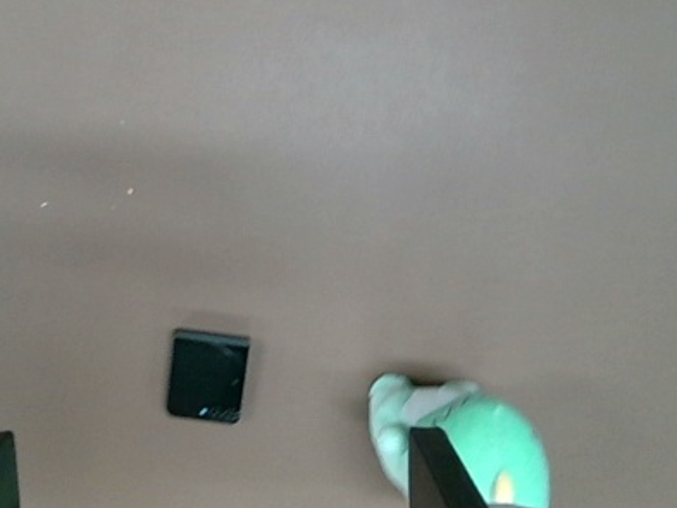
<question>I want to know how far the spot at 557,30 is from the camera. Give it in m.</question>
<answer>It's 0.611 m away.</answer>
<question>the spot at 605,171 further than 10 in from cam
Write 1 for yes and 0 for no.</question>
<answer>1</answer>
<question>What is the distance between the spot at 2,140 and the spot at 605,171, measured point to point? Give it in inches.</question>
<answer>roughly 21.9 in</answer>
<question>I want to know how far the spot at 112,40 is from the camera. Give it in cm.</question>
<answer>About 56.6 cm.</answer>
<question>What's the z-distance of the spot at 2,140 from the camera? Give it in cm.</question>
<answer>Around 57.1 cm.</answer>
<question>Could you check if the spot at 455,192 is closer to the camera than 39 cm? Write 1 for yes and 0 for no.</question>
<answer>0</answer>
